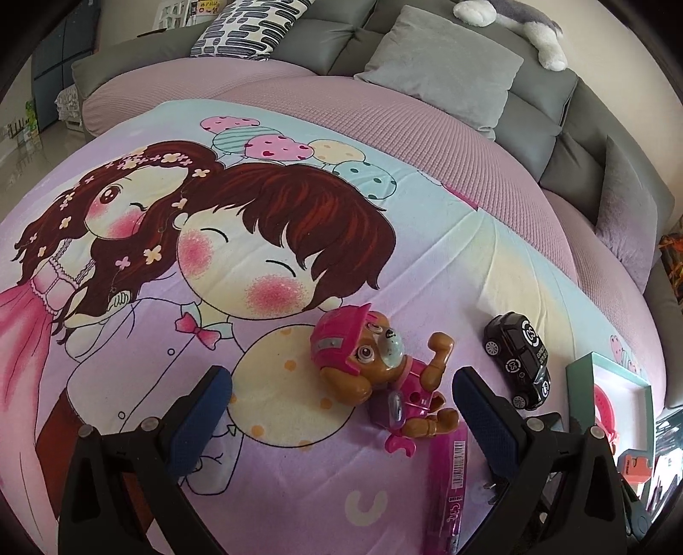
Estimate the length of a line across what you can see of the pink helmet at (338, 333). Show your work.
Real size ~ 2.5 cm
Edge pixels: (333, 367), (343, 306)
Size in pixels = sqrt((343 - 333)**2 + (367 - 306)**2) = 62 px
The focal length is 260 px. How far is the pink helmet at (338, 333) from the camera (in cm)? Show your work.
Distance = focal length * real size / size in pixels = 260 * 2.5 / 62 = 10.5 cm
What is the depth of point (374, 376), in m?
0.101
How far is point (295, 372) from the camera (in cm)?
12.0
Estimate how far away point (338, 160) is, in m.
0.221
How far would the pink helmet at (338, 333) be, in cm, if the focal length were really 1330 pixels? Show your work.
Distance = focal length * real size / size in pixels = 1330 * 2.5 / 62 = 53.6 cm
